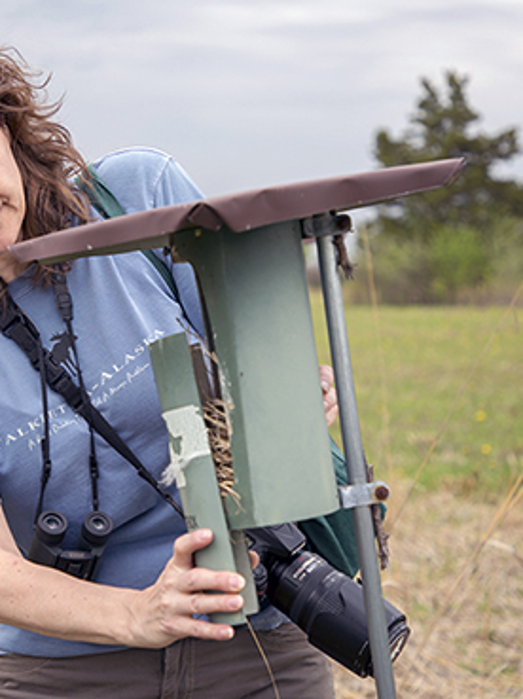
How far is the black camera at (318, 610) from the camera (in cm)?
136.6
